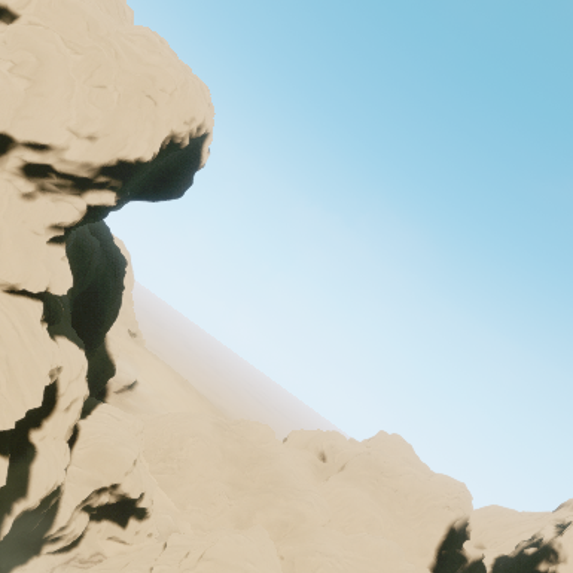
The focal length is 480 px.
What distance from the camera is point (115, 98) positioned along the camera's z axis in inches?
1313

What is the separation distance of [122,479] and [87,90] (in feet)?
121

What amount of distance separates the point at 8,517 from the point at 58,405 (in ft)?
28.7

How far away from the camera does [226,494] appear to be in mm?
74073

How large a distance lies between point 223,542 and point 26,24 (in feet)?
147

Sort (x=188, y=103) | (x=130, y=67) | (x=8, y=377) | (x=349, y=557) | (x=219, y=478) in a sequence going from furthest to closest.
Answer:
(x=219, y=478) > (x=349, y=557) > (x=188, y=103) > (x=130, y=67) > (x=8, y=377)

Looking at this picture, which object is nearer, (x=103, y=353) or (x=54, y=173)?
(x=54, y=173)

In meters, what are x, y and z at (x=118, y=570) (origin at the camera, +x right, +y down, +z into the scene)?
(-16.36, 27.69, 47.16)

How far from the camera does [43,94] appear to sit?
99.6ft

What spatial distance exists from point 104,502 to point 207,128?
1525 inches

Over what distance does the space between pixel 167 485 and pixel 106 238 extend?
38773 mm

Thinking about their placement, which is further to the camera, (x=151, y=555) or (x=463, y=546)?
(x=463, y=546)

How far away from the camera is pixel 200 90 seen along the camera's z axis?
138ft

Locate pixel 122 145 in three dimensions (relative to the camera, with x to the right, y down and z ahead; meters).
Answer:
(-11.17, -9.73, 32.99)

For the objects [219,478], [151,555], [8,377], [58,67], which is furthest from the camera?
[219,478]

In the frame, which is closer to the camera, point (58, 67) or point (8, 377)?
point (8, 377)

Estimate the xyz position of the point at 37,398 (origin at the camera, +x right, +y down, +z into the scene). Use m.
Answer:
(-14.68, 6.57, 28.74)

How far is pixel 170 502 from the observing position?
73110 millimetres

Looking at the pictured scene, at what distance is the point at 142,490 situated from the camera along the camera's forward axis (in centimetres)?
5127

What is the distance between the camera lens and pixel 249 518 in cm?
7215

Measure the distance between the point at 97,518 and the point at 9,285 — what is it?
3325 centimetres

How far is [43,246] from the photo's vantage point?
1303 inches

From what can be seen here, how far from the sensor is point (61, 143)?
31088 mm
